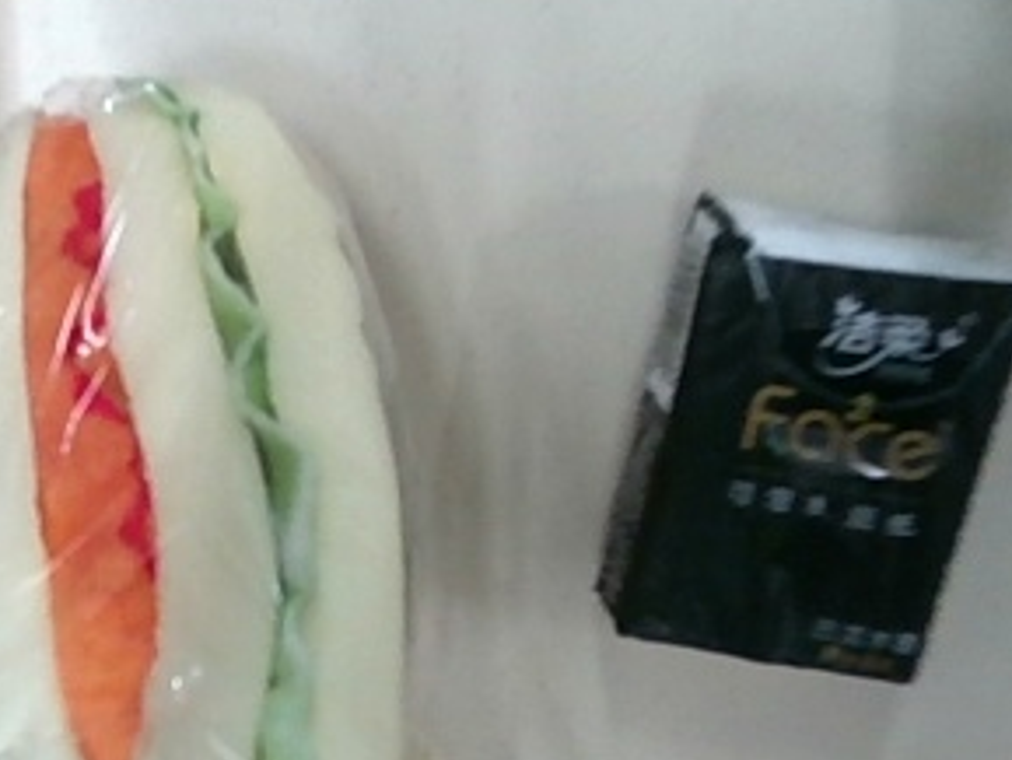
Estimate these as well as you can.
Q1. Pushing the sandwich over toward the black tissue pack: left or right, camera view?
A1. right

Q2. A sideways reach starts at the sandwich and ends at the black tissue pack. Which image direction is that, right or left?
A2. right

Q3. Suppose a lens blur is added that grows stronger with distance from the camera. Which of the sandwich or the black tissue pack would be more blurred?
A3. the black tissue pack

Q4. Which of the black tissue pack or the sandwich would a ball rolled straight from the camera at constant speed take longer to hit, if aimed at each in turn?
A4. the black tissue pack

